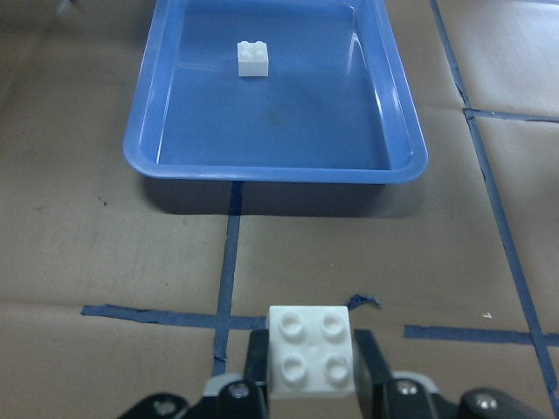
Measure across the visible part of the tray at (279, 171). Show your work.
Real span ≈ 26.5 cm
Opposite edges: (135, 92), (410, 92)
Span in pixels = 410 - 135 = 275 px
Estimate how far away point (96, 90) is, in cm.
41.9
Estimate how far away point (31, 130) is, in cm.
38.3
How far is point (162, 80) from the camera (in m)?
0.416
